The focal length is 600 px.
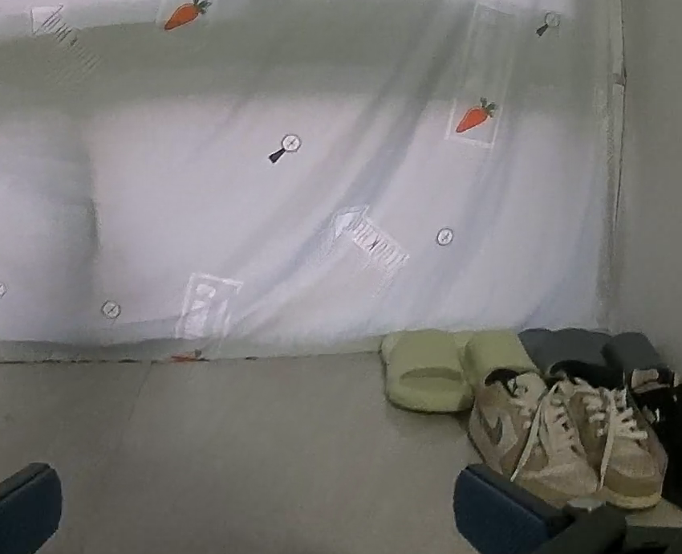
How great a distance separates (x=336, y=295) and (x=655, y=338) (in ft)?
1.80

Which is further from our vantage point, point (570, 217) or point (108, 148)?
point (570, 217)

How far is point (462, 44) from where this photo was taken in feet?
2.88

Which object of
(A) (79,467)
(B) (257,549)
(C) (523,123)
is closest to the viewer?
(B) (257,549)

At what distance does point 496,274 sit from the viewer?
3.236 feet

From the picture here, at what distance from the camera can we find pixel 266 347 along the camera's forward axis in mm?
952

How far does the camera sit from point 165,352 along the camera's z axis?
921 millimetres

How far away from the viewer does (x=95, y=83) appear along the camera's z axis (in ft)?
2.64

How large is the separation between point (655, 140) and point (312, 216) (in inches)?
23.16

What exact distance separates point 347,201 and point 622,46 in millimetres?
574

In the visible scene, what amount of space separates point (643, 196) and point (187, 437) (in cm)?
81.5

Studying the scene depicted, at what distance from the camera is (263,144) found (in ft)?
2.87

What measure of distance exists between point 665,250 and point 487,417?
484 mm

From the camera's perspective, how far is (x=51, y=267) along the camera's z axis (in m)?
0.86

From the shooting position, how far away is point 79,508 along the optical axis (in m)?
0.51

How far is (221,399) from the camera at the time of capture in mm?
774

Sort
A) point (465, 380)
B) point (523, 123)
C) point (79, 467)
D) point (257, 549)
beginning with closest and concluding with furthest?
point (257, 549) < point (79, 467) < point (465, 380) < point (523, 123)

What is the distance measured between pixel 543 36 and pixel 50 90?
30.77 inches

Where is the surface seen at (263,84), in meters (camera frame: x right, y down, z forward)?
(-0.109, -0.286, 0.851)

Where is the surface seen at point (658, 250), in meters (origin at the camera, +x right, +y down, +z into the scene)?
(0.530, -0.051, 0.897)

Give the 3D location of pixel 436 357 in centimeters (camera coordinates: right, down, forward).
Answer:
(13.1, 10.9, 80.8)

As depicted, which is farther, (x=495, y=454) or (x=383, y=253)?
(x=383, y=253)
